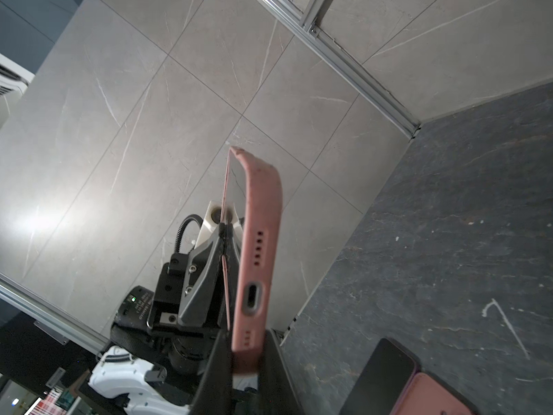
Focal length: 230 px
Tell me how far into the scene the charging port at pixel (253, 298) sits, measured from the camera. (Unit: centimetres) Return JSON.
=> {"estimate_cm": 7.1}
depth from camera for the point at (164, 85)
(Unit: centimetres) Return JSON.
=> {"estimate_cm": 60.7}
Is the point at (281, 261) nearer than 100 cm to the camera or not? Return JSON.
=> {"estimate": true}
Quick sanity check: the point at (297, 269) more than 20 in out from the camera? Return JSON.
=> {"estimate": true}
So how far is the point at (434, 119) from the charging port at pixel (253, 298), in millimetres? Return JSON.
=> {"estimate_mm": 773}
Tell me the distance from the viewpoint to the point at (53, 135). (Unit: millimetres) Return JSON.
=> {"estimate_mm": 543}
